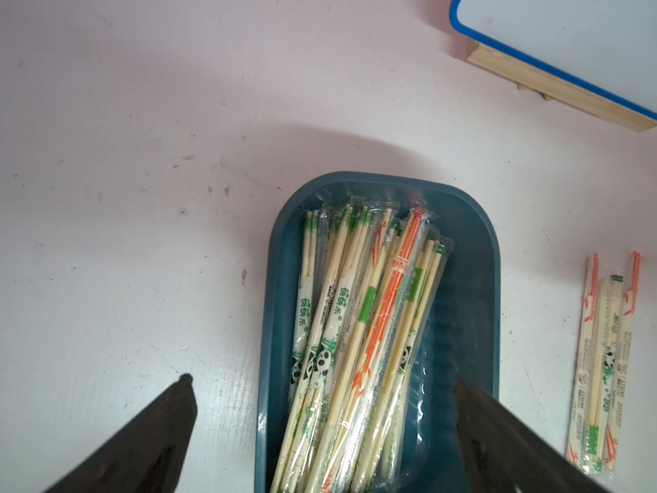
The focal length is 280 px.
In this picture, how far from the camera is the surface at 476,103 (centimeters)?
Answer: Roughly 27.6 cm
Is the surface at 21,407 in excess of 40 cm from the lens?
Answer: No
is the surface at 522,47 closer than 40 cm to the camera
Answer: Yes
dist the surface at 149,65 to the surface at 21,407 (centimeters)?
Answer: Roughly 23.1 cm
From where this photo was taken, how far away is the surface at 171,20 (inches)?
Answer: Roughly 7.9 in
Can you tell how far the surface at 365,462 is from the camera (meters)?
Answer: Roughly 0.221 m
